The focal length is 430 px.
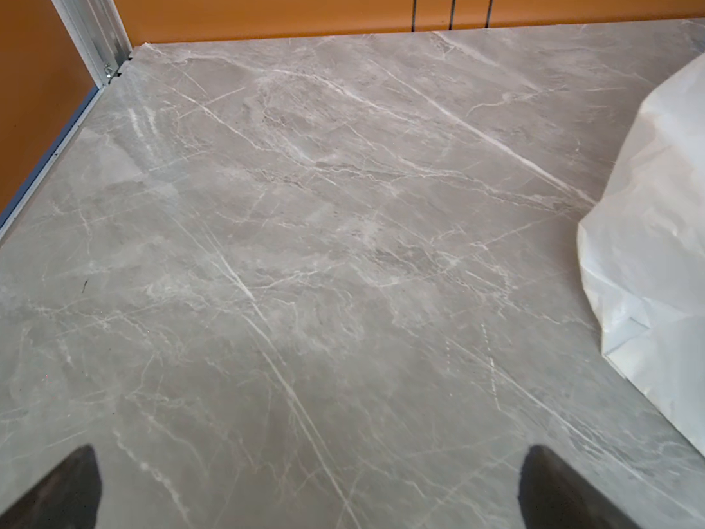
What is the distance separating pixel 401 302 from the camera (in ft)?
0.79

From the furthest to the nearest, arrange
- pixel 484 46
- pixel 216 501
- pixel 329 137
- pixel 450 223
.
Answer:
pixel 484 46
pixel 329 137
pixel 450 223
pixel 216 501

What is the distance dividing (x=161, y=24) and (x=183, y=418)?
0.41m

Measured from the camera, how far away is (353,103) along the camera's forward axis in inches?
13.60

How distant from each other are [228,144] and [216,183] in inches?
1.61

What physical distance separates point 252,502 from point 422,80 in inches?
12.23

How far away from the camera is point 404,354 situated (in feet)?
0.74

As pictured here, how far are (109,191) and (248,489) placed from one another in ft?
0.73

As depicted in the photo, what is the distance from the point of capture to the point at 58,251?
0.27m

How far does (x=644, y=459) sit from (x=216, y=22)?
18.97 inches

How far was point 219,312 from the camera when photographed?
242 mm

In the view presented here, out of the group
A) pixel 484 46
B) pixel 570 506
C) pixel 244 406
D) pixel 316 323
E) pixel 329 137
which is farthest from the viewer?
pixel 484 46

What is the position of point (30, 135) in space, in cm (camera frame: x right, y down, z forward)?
(-27.3, -10.2, 33.6)

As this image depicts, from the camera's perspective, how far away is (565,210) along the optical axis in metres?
0.27

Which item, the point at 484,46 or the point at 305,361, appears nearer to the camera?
the point at 305,361

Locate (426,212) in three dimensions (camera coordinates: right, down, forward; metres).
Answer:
(0.045, -0.032, 0.276)

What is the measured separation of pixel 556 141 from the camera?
308 millimetres

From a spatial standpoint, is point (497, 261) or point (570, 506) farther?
point (497, 261)

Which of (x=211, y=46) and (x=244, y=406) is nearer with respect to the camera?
(x=244, y=406)

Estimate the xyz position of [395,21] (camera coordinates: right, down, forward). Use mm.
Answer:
(43, -236, 434)

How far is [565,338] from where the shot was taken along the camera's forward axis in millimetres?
227

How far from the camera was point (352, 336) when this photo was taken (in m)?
0.23

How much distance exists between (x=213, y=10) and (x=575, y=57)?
13.82 inches
